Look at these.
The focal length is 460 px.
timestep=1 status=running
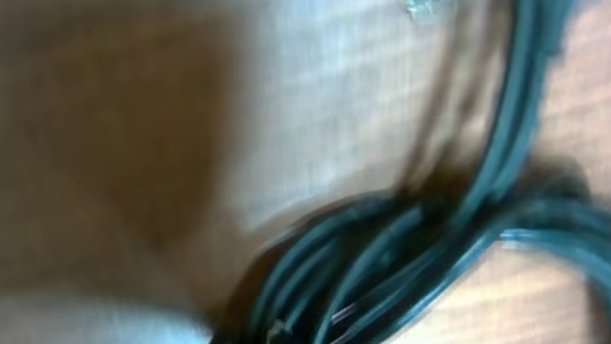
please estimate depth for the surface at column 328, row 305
I'd estimate 99 mm.

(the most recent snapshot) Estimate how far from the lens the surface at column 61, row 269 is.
87 mm.

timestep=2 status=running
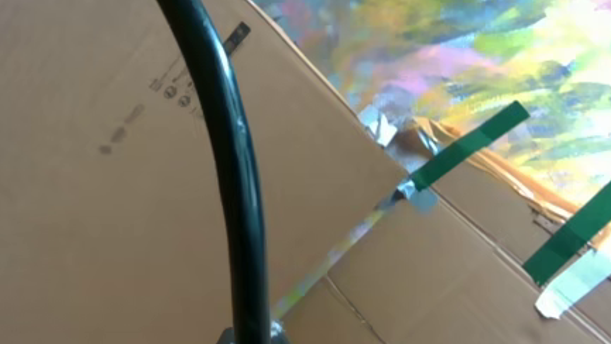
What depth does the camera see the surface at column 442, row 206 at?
Roughly 1016 mm.

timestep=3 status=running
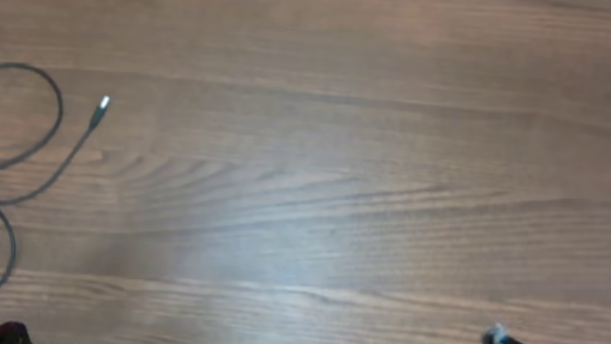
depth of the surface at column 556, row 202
Somewhere near 553 mm.

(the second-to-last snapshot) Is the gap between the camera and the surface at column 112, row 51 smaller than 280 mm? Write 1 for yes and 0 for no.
0

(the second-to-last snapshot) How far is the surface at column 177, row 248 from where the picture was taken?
716 mm.

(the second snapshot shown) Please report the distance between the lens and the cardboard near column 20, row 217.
505 mm.

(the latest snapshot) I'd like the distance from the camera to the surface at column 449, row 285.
Close to 497 mm.

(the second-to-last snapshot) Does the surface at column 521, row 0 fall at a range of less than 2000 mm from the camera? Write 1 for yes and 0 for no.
1

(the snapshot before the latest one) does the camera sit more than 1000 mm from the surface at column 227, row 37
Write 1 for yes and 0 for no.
0

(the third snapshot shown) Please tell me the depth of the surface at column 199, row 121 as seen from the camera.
The camera is 477 mm from the surface at column 199, row 121.

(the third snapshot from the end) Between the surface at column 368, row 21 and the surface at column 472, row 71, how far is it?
Around 25 mm.

